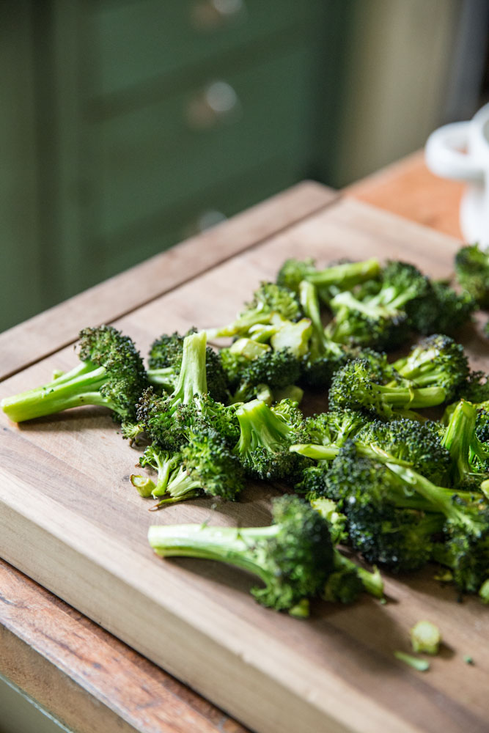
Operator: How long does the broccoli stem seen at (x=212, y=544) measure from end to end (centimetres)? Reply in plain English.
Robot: In the real world, the longest dimension of the broccoli stem seen at (x=212, y=544) is about 5.7 cm.
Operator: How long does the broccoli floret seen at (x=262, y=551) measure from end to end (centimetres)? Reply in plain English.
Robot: In the real world, the longest dimension of the broccoli floret seen at (x=262, y=551) is about 8.1 cm.
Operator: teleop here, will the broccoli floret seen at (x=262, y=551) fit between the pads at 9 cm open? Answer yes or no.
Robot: yes
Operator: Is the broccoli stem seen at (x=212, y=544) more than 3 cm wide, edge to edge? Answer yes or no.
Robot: no
